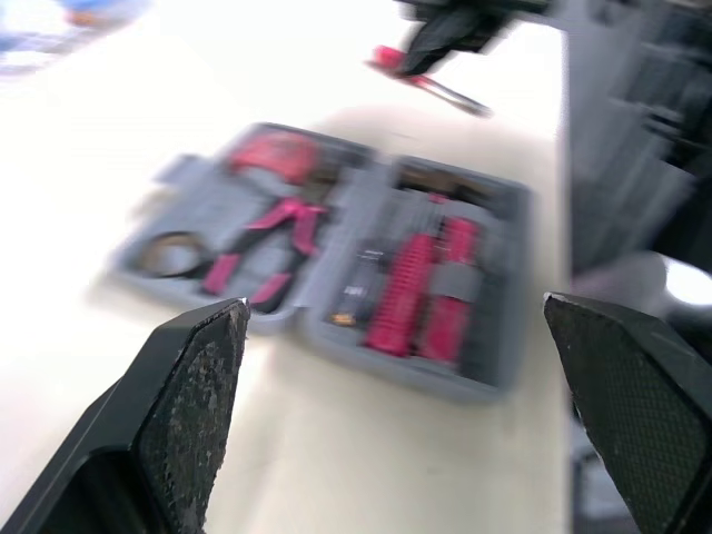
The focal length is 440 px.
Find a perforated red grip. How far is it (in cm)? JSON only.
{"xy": [287, 155], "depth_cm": 34.8}
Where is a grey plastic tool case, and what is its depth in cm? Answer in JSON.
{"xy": [214, 203], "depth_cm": 31.1}
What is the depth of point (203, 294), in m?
0.252
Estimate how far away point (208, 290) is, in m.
0.254
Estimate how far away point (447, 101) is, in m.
0.473
